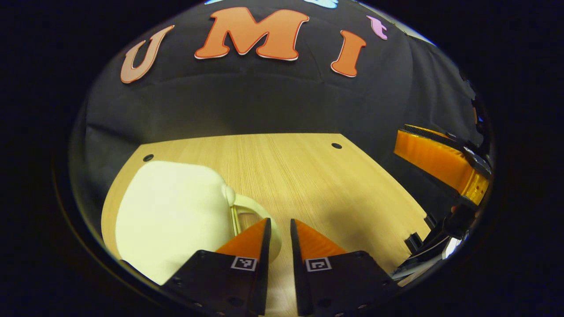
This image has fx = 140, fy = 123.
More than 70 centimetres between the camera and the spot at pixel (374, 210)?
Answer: no
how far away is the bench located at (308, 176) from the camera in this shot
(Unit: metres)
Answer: ~0.457 metres
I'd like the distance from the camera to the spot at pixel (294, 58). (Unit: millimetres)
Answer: ~399 millimetres
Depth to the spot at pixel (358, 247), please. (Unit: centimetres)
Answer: ~23.9 centimetres
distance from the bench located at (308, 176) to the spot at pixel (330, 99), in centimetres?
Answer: ~41.7 centimetres
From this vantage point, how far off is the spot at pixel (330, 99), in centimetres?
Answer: ~56.3 centimetres
